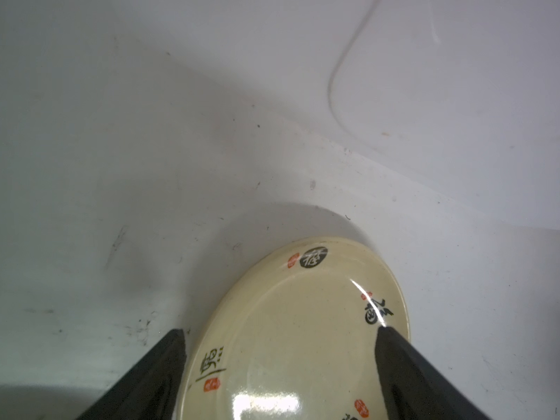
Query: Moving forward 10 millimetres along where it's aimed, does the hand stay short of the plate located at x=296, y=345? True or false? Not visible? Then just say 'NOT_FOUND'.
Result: true
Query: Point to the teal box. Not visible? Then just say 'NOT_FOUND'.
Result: NOT_FOUND
